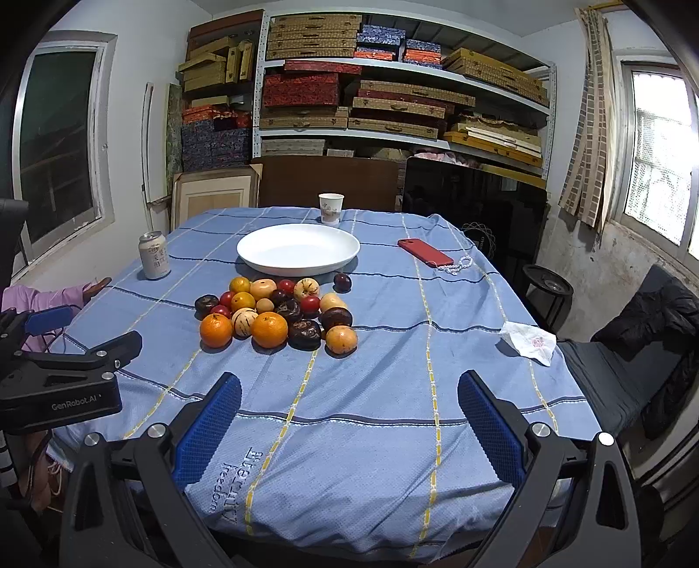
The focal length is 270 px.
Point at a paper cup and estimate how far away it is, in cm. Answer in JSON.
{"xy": [331, 202], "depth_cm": 72.3}
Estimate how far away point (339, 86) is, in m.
1.16
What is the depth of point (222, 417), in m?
0.09
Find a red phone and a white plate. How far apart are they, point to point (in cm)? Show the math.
Red phone: at (433, 257), depth ≈ 59.6 cm
White plate: at (297, 249), depth ≈ 58.2 cm
Difference in the image plane ≈ 30.8 cm
Depth difference = 59.6 − 58.2 = 1.4 cm
Straight-line distance = √(difference in the image plane² + depth difference²) = √(30.8² + 1.4²) = 30.8 cm
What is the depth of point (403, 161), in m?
1.44
